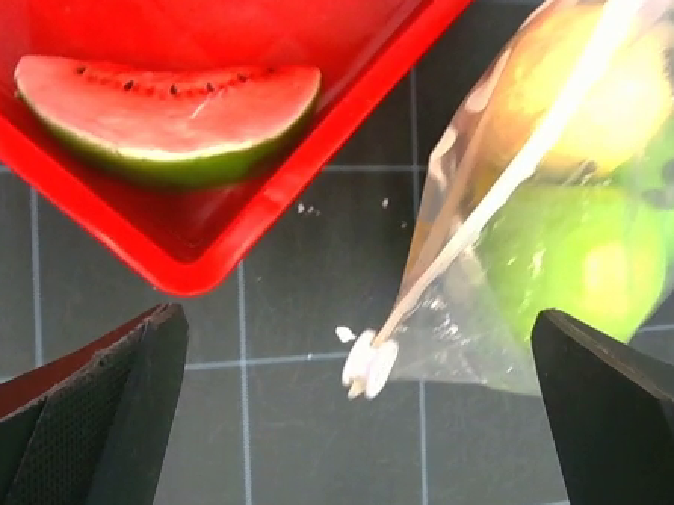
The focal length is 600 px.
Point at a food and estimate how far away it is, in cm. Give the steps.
Pixel: (197, 129)
Endpoints: (39, 119), (294, 129)
Size in pixels = sqrt((294 - 39)^2 + (129 - 119)^2) = 255 px
True size ≈ 11.7 cm
Distance from the camera = focal length * true size / size in pixels = 600 * 11.7 / 255 = 27.5 cm
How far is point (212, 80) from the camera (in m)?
0.304
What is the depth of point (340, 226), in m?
0.345
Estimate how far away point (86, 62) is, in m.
0.300
